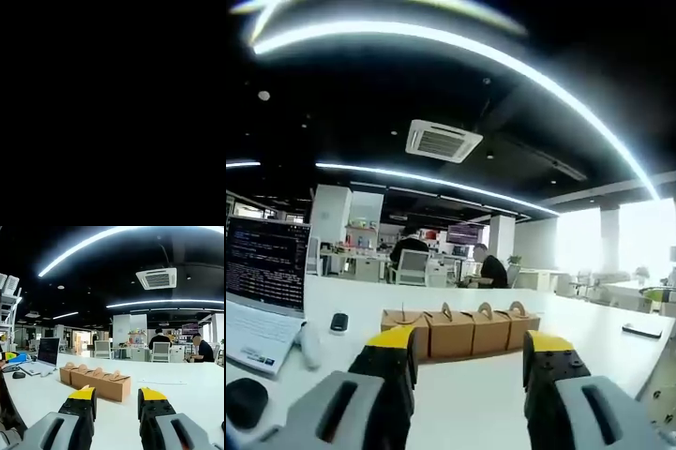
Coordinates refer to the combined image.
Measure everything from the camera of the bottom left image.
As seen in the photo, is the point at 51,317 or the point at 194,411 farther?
the point at 51,317

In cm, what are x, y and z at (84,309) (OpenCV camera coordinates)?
(-136.1, -137.7, 499.0)

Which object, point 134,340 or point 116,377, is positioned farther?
point 134,340

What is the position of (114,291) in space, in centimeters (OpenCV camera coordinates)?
(8.6, -161.5, 351.2)

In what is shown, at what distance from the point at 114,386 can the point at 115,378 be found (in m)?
0.036

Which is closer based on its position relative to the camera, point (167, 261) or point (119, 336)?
point (167, 261)

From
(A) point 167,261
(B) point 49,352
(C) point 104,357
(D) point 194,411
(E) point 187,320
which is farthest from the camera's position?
(E) point 187,320

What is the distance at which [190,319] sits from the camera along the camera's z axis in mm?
4551

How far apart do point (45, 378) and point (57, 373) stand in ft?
0.466

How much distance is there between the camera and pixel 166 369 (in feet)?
2.673

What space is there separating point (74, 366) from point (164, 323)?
5552 mm

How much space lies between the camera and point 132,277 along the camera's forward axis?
2.688 m

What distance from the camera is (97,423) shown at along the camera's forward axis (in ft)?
0.801

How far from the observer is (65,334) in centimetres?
508.0

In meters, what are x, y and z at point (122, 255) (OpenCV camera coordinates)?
(0.207, -1.813, 1.860)

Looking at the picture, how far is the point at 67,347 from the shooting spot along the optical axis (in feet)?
16.507

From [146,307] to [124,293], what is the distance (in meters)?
1.595

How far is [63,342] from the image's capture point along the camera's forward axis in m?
4.985

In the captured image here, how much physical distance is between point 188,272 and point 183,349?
222.7 centimetres

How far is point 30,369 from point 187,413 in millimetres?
963

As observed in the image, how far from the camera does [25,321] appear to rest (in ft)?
14.918

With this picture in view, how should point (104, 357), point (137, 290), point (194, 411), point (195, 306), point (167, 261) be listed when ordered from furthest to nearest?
1. point (195, 306)
2. point (137, 290)
3. point (104, 357)
4. point (167, 261)
5. point (194, 411)

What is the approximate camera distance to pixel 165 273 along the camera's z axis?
6.064ft
